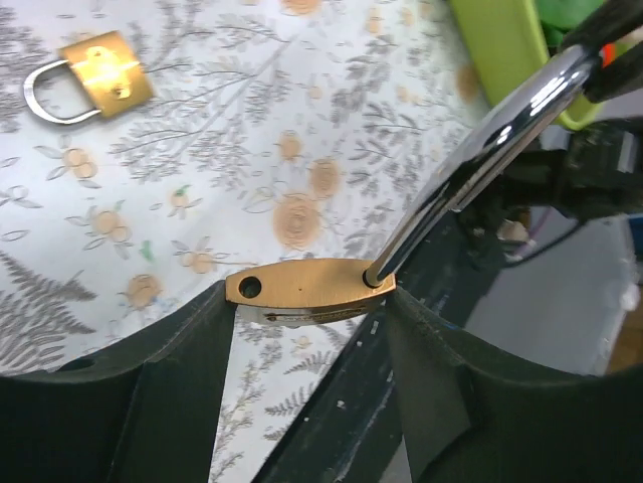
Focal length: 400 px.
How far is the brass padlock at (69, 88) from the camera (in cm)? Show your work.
True span ~ 5.8 cm
Endpoints: (29, 105), (139, 61)
Span in pixels = sqrt((139 - 29)**2 + (105 - 61)**2) = 118 px
Depth = focal length * true span / span in pixels = 400 * 5.8 / 118 = 19.7 cm
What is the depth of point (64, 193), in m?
0.20
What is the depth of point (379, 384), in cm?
36.1
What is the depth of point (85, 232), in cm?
20.9
